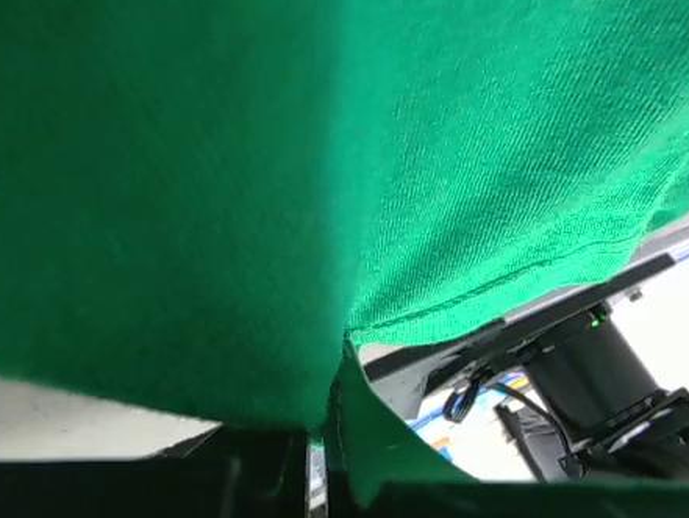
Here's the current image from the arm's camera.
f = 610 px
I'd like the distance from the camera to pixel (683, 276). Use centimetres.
Depth: 65 centimetres.

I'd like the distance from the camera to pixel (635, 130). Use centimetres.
Depth: 12 centimetres.

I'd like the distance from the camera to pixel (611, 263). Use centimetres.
Depth: 17 centimetres.

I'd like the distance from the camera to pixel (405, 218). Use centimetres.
Depth: 11 centimetres.

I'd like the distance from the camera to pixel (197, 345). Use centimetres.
Depth: 9 centimetres.

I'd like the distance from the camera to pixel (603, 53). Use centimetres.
Depth: 11 centimetres.

